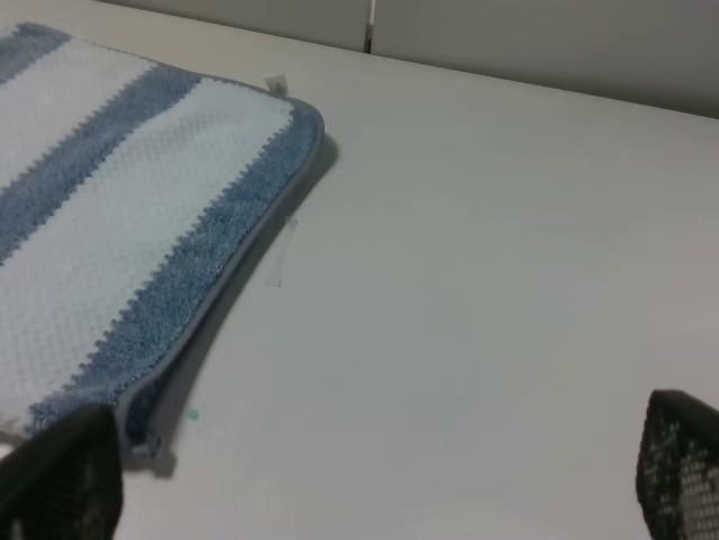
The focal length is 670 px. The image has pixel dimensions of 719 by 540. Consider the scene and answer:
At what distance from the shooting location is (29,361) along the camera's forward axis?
0.401 metres

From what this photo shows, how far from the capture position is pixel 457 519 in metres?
0.377

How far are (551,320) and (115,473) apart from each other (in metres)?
0.401

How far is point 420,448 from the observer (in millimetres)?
402

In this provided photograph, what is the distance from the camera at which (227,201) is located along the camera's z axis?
1.633ft

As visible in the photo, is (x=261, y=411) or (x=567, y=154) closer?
(x=261, y=411)

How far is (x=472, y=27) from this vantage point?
0.686 m

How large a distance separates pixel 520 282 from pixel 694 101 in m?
0.358

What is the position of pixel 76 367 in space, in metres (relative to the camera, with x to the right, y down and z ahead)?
(-0.166, 0.054, 0.401)

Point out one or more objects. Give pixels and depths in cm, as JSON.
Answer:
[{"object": "small white tag", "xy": [276, 82], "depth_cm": 60.8}]

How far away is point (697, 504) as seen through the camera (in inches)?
4.06

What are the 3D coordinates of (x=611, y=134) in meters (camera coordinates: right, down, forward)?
(0.234, -0.131, 0.632)

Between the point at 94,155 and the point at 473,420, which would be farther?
the point at 94,155

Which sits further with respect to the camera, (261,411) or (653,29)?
(653,29)

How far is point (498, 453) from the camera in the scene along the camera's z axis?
40.5 centimetres

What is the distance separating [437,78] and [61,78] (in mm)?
341

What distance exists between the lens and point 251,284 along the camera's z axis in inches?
18.56

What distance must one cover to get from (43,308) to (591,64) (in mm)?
561
